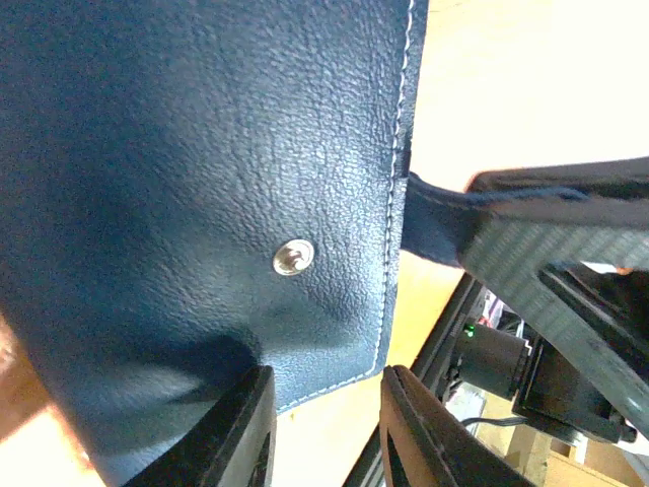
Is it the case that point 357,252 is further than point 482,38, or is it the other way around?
point 482,38

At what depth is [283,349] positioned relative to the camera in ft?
0.312

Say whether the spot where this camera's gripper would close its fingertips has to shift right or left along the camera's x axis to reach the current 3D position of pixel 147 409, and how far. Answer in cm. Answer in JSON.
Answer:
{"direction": "left", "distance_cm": 3.7}

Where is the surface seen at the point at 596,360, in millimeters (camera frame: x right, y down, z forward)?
(61, 26, 87)

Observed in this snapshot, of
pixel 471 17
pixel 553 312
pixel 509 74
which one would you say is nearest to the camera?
pixel 553 312

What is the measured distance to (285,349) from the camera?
95 mm

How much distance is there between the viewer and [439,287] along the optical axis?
33.6 centimetres

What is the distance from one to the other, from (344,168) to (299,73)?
2.1cm

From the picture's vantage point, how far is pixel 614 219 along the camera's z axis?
0.230ft

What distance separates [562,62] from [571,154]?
0.432ft

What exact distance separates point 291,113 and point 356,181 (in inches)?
0.82

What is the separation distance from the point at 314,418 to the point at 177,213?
6.31 inches

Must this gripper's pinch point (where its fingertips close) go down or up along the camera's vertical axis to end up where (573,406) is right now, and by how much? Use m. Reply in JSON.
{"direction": "down", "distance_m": 0.099}

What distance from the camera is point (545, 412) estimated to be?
0.333 meters

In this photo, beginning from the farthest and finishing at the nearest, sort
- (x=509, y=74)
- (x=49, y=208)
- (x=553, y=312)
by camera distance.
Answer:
1. (x=509, y=74)
2. (x=553, y=312)
3. (x=49, y=208)

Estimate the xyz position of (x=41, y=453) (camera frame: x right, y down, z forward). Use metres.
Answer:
(-0.060, 0.045, 0.085)

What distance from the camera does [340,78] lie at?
66 millimetres

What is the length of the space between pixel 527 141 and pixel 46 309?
583mm

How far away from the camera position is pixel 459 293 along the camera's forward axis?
0.391 meters

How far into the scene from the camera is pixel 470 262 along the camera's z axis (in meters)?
0.085

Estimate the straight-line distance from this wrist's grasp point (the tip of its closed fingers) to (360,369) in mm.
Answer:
24

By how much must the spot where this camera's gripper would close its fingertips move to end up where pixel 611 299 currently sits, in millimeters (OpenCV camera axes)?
(76, -20, 10)

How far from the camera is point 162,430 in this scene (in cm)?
8.7

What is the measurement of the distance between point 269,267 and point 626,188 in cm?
7.4

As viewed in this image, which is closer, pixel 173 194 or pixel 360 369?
pixel 173 194

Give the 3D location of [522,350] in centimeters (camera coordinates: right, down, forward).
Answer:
(19.3, 10.1, 37.7)

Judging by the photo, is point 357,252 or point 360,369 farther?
point 360,369
